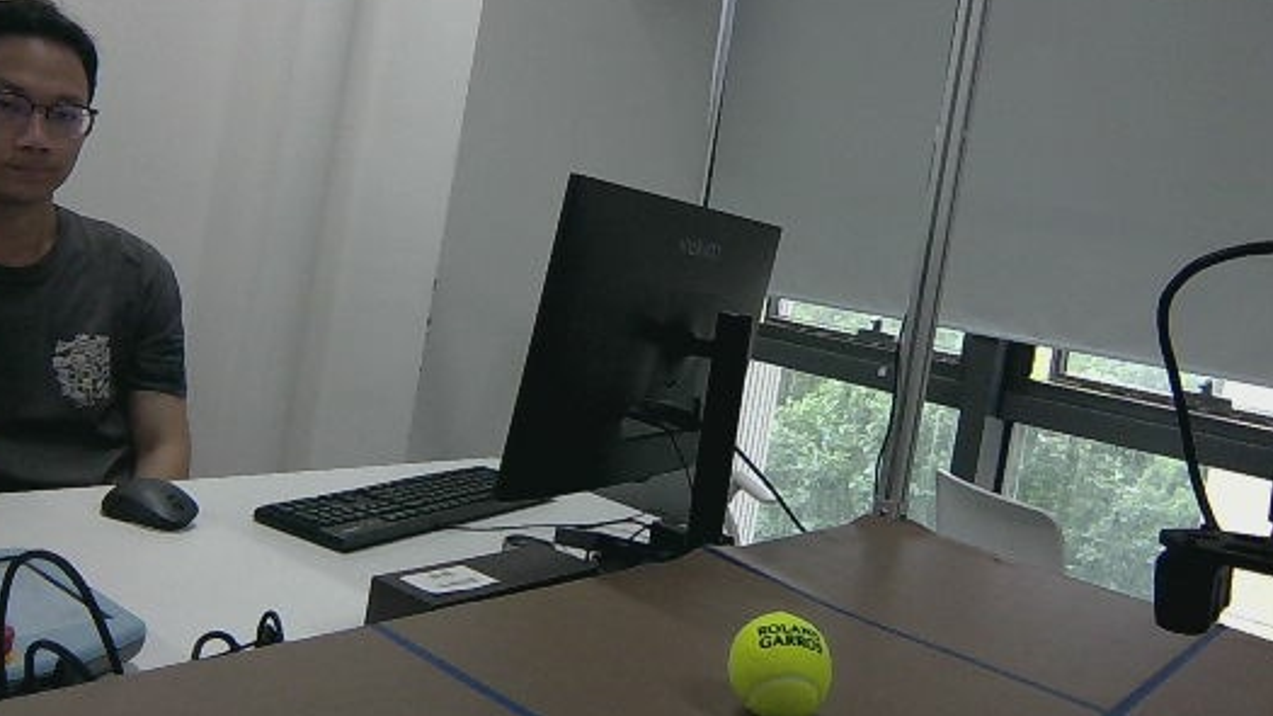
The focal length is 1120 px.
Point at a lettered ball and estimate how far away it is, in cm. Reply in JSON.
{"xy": [779, 656], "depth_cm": 72.4}
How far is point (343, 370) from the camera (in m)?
2.58
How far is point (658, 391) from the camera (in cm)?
126.3
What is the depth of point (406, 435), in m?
2.46
